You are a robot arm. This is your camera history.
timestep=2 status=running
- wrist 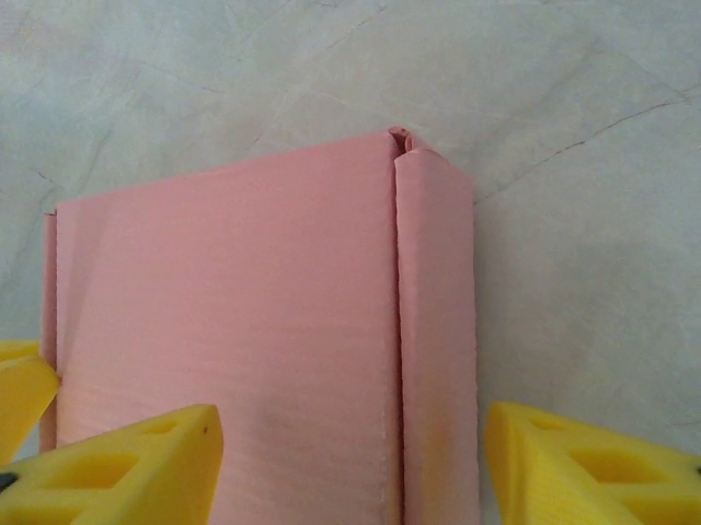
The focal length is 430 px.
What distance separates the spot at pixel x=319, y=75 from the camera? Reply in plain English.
154 millimeters from the camera.
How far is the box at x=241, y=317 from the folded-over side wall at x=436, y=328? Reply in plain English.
Around 49 millimeters.
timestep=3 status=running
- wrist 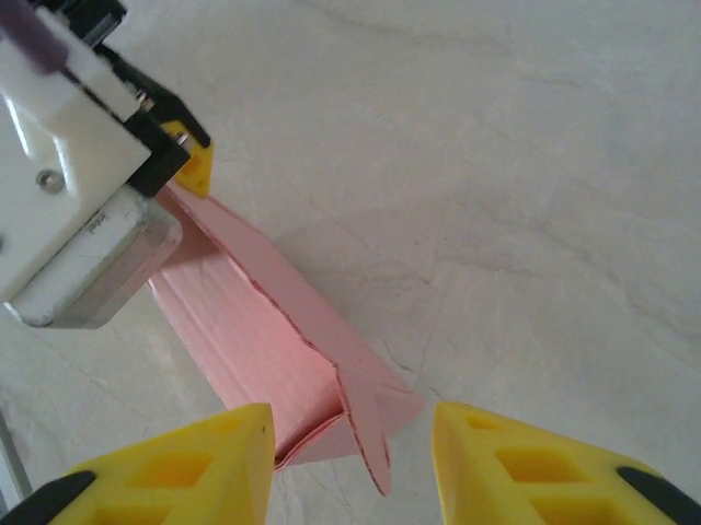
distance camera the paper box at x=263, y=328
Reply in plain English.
It's roughly 162 millimeters from the lens.
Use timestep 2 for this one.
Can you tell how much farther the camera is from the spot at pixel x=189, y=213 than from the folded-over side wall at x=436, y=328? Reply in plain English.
Roughly 29 millimeters farther from the camera.
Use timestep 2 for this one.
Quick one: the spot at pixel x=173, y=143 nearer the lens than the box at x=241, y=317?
no
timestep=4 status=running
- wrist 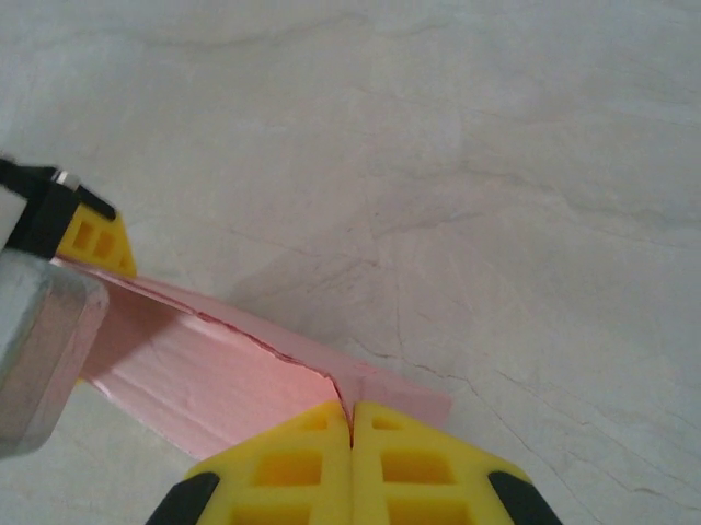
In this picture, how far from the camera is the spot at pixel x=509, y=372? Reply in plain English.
228 millimeters from the camera.
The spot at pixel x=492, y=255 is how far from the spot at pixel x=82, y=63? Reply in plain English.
About 355 millimeters.
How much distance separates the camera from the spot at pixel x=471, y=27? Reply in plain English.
289 millimeters.
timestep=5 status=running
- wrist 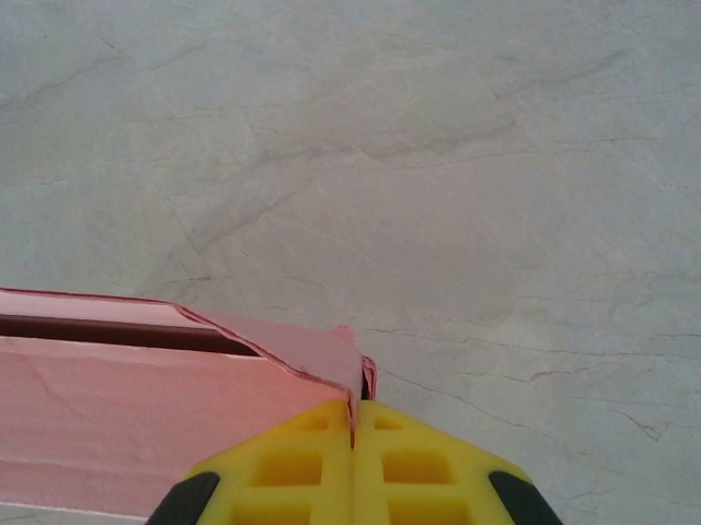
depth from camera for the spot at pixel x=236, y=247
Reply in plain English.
I'd say 237 millimeters.
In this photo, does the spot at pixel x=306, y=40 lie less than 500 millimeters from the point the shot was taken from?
yes
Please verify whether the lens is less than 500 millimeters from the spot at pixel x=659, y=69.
yes
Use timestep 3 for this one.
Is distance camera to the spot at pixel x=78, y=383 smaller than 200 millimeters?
no
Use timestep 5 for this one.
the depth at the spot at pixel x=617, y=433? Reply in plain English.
Approximately 192 millimeters.
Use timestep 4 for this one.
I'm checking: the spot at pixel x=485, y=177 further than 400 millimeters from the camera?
no
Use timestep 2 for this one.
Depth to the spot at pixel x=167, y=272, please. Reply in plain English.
Looks like 127 millimeters.
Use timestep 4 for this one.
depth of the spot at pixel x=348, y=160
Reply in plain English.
That's 280 millimeters.
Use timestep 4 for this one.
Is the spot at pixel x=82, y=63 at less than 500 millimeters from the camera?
yes
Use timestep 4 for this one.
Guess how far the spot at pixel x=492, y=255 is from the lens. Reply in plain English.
Roughly 246 millimeters from the viewpoint.
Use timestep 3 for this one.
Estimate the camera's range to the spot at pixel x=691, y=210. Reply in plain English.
The spot at pixel x=691, y=210 sits about 259 millimeters away.
